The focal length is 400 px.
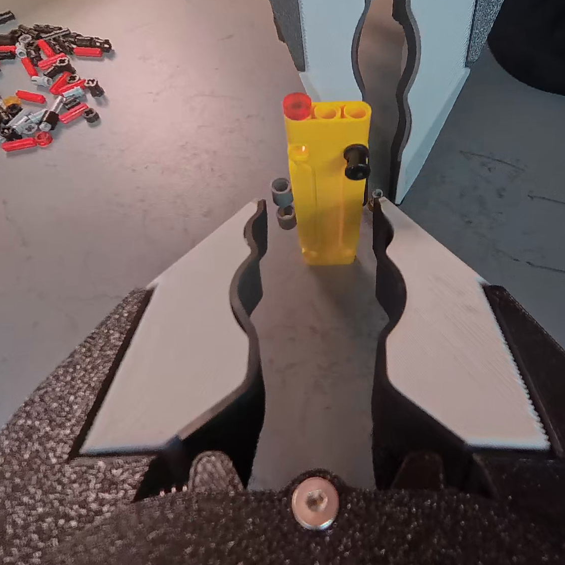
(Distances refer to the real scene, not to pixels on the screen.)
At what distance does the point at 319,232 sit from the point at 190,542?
0.111m

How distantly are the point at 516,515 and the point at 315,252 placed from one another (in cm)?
12.3

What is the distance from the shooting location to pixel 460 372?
0.239ft

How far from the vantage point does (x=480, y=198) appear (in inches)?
7.35

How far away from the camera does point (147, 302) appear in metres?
0.095

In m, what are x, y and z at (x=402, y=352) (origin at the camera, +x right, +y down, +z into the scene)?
(0.024, 0.013, 0.078)

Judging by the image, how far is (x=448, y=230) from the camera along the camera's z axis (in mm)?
183

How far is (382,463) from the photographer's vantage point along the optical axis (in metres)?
0.153

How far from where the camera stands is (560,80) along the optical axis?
19.5 centimetres

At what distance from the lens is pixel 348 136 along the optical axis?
0.346ft

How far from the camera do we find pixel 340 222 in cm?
14.2

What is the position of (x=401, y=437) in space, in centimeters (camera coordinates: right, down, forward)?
(2.2, 2.8, 7.4)

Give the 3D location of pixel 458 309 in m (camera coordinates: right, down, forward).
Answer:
(0.039, 0.006, 0.086)

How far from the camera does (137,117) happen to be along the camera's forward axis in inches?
9.02

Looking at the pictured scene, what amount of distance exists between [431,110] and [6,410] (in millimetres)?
207
